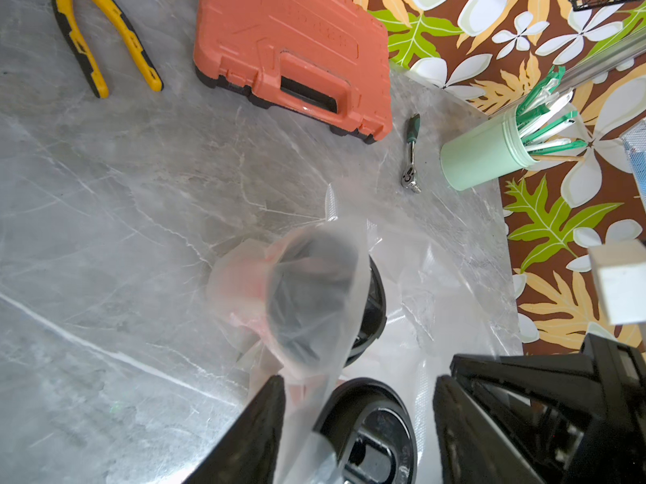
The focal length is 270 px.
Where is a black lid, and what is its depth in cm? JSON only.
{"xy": [367, 435], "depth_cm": 17.2}
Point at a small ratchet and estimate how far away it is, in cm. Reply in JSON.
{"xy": [412, 155], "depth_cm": 50.4}
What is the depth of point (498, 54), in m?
0.574
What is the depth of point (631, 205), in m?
0.553
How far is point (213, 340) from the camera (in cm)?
29.0
